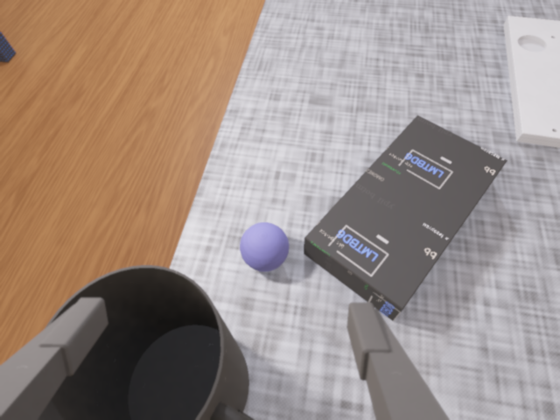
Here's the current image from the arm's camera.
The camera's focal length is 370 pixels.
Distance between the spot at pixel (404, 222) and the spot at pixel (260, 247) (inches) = 5
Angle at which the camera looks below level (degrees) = 58
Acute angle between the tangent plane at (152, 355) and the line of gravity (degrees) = 90
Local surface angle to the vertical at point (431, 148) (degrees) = 90
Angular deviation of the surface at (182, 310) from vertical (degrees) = 0
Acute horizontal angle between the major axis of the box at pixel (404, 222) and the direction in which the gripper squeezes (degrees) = 50
